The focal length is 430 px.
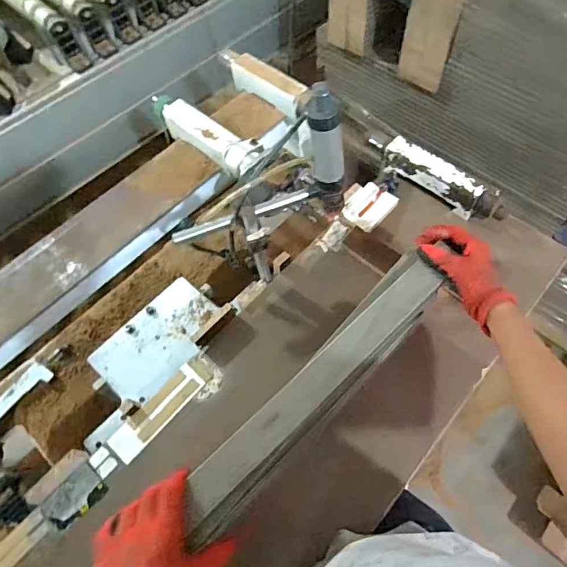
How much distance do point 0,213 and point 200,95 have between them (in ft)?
2.283

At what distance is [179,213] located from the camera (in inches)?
37.46

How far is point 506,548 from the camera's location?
1.226 meters

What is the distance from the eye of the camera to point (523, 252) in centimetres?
73.7

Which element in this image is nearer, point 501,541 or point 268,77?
point 268,77

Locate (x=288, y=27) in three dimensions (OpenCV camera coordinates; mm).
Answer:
(26, -963, 1639)

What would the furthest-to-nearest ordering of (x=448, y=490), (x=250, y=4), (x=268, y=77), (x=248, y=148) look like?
(x=250, y=4) > (x=448, y=490) > (x=268, y=77) > (x=248, y=148)

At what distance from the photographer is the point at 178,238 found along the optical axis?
67.8cm

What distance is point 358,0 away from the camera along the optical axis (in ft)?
3.734

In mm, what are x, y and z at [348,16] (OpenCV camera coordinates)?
(182, -731, 1181)

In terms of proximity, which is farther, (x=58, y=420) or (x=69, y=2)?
(x=69, y=2)

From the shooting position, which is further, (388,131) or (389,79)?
(388,131)

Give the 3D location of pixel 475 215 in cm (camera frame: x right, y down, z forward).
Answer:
(36.4, -12.9, 79.1)

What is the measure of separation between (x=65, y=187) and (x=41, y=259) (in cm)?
53.0

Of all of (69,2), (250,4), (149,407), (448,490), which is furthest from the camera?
(250,4)

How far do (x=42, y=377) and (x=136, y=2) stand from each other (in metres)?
1.001

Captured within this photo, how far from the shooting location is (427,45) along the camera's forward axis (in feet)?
3.573

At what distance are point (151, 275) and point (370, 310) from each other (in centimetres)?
71.3

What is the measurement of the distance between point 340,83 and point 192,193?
0.698 meters

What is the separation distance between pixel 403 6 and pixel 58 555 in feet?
4.313

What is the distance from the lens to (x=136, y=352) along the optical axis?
81.4 centimetres

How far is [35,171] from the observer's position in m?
1.255

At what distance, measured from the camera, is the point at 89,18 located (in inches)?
45.49
